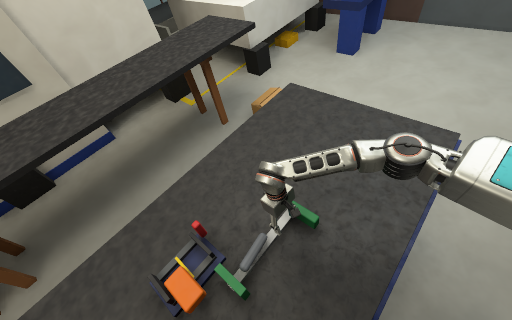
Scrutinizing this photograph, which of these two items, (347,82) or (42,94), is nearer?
(42,94)

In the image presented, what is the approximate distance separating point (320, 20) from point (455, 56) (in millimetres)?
1986

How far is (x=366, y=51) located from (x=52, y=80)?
371.5 cm

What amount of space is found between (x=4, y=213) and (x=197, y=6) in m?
3.320

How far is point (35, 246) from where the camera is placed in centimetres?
206.4

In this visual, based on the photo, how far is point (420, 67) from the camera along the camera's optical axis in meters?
2.806

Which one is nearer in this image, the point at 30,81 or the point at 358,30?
the point at 30,81

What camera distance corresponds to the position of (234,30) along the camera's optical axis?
218.5 centimetres

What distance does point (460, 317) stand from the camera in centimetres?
129.6

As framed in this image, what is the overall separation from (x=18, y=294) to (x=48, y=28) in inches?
88.61

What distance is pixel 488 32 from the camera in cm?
304.5

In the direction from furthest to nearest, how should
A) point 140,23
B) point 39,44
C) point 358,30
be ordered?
point 358,30
point 140,23
point 39,44

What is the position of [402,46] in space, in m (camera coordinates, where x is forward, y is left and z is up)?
(3.169, -2.002, 1.551)

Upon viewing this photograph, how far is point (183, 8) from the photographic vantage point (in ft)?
11.343

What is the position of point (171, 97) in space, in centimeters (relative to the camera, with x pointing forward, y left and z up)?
(314.3, 114.5, 84.7)

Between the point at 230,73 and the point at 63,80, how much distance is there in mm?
1982

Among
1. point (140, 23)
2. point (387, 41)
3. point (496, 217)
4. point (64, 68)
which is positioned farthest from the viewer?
point (387, 41)

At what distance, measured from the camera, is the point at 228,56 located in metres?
3.842

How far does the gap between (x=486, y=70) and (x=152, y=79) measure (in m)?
3.474

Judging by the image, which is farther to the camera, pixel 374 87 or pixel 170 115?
pixel 170 115

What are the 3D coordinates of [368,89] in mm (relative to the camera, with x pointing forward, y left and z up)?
(2701, -1310, 821)

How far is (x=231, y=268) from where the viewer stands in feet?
2.771

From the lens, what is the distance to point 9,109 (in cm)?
208.8
